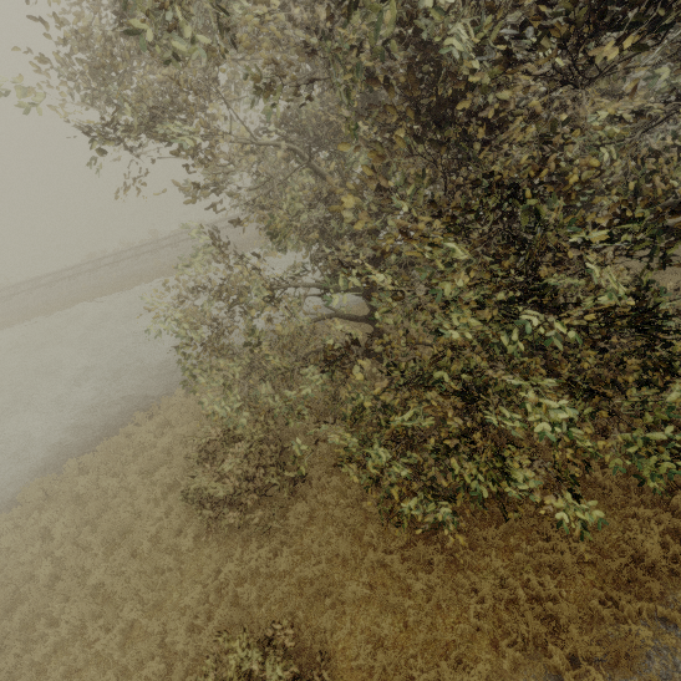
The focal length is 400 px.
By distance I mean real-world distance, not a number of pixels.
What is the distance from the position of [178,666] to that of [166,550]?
8.90 feet

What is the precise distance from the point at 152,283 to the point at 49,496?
1490 cm

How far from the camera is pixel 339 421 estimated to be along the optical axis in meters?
10.1

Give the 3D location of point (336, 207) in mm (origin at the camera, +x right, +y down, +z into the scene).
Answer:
(-82, -2313, 6844)

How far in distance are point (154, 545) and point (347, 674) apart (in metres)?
6.25

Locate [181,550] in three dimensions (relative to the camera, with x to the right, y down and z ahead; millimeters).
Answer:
(-4318, 5653, 10674)

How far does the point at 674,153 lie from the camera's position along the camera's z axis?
205 inches

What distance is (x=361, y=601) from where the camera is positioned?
9.52m

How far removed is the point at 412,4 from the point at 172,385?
15.9 metres

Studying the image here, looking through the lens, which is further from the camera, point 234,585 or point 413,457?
point 234,585

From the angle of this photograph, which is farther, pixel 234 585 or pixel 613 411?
pixel 234 585

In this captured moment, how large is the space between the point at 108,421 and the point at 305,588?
36.1 feet

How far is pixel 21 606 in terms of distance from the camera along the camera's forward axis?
10161 mm

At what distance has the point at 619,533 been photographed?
9699mm

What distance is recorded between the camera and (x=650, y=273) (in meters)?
4.80

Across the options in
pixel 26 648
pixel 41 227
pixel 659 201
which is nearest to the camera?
pixel 659 201

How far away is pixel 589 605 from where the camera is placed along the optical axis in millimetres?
8676

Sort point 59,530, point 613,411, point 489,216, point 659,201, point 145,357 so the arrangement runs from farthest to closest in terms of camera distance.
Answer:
point 145,357, point 59,530, point 613,411, point 659,201, point 489,216

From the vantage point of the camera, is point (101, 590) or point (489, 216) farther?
point (101, 590)

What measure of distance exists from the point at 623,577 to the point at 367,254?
871 centimetres

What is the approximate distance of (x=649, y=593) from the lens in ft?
28.2

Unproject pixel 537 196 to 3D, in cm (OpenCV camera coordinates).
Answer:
(211, -156, 437)

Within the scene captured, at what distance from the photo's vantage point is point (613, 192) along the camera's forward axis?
5.15 metres
